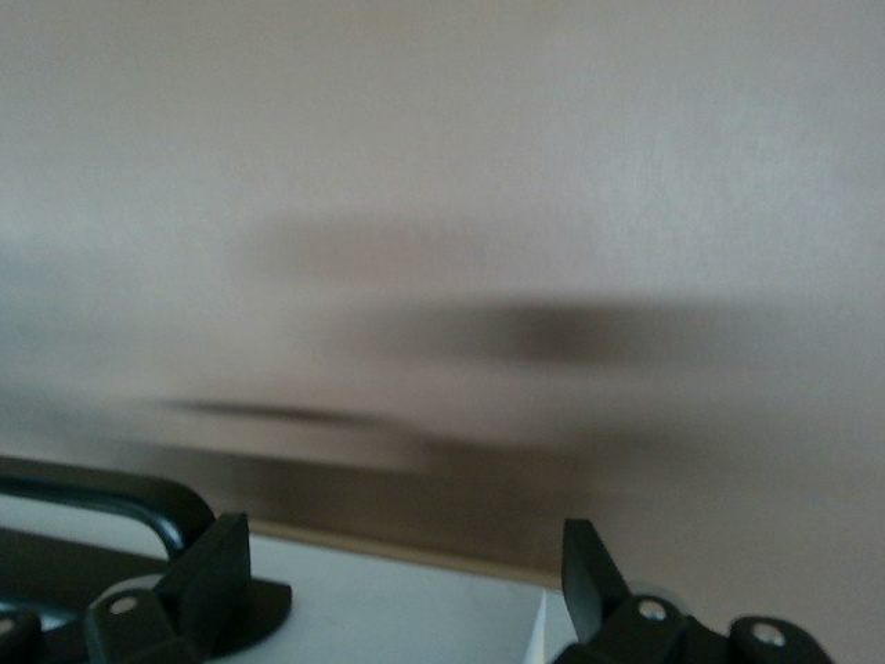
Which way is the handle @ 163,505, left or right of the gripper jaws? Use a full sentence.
Relative to the gripper, the handle @ 163,505 is on the left.
